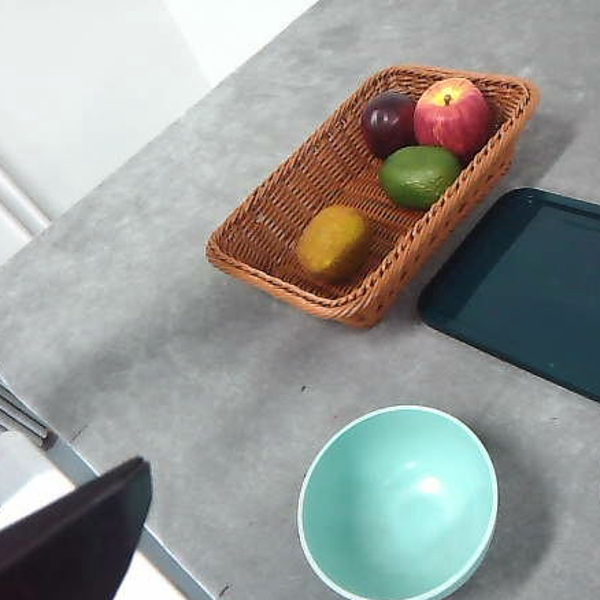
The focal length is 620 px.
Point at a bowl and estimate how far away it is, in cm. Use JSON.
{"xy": [399, 493], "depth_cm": 40.9}
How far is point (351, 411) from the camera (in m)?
0.470
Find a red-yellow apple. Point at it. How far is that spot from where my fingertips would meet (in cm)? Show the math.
Where the fingertips would meet: at (383, 475), depth ≈ 12.3 cm
Red-yellow apple: at (454, 115), depth ≈ 53.5 cm
Ahead = object depth - fingertip depth = 53.5 - 12.3 = 41.2 cm
Right of the fingertips ≈ 6.4 cm
Down from the fingertips ≈ -21.2 cm
Straight-line distance = sqrt(ahead^2 + right^2 + down^2) = sqrt(41.2^2 + 6.4^2 + (-21.2)^2) = 46.8 cm
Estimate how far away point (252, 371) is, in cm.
52.4
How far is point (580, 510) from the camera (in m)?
0.377
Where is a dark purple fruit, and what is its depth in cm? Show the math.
Location: (386, 117)
Edges: (362, 126), (413, 124)
Apparent size = sqrt((413 - 362)^2 + (126 - 124)^2) = 51 px
Real size ≈ 5.0 cm
Depth = focal length * real size / apparent size = 620 * 5.0 / 51 = 60.8 cm
